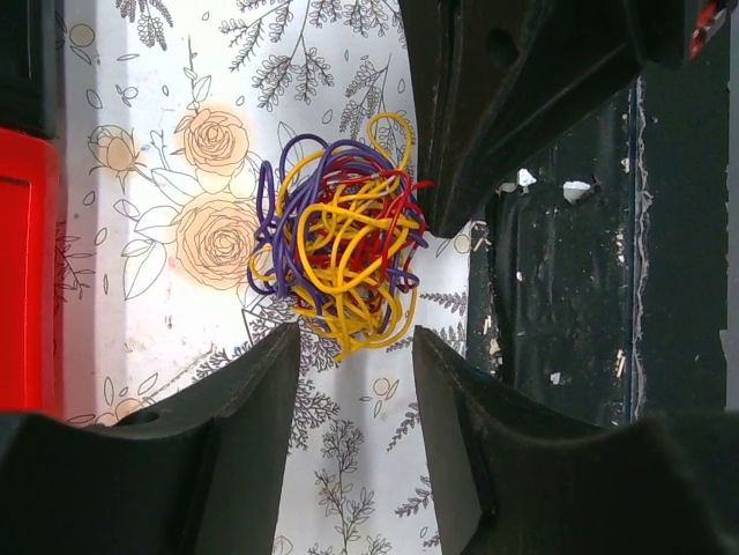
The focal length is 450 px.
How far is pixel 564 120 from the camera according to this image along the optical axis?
14.3 centimetres

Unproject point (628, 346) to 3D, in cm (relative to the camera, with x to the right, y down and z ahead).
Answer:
(13.3, 3.2, 22.3)

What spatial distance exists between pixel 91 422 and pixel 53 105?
11.7 cm

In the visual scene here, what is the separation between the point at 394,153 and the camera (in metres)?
0.201

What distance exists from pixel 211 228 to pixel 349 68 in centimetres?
9.2

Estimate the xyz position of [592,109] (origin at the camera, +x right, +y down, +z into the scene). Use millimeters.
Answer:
(72, -54, 140)

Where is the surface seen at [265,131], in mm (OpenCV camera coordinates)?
(-40, -63, 190)

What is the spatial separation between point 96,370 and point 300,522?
0.340ft

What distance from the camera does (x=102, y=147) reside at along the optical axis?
0.586 feet

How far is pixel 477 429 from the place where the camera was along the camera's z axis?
74 millimetres

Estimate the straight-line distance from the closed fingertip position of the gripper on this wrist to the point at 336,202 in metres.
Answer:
0.044

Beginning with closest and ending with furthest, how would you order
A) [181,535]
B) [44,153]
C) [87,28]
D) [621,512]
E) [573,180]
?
1. [621,512]
2. [181,535]
3. [44,153]
4. [87,28]
5. [573,180]

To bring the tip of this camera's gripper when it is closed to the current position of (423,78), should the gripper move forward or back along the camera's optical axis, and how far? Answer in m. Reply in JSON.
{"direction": "back", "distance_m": 0.025}

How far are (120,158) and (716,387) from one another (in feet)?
0.988

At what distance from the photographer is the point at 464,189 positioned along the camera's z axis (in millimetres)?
144

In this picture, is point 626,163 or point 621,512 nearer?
point 621,512

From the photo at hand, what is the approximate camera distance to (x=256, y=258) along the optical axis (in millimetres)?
188

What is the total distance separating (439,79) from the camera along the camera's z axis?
0.120 m

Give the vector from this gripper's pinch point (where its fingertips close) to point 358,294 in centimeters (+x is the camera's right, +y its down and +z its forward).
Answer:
(0.1, -1.4, 0.2)

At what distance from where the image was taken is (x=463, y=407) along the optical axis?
8.3 cm

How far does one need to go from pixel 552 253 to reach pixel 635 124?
0.080 meters

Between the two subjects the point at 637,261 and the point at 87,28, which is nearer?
the point at 87,28

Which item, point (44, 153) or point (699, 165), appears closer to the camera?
point (44, 153)

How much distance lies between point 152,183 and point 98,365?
0.247ft

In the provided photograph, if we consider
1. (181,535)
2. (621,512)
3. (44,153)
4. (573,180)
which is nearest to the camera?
(621,512)

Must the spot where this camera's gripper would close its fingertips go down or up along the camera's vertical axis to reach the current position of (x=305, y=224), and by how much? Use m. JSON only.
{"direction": "up", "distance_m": 0.036}

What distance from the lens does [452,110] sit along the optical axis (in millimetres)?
122
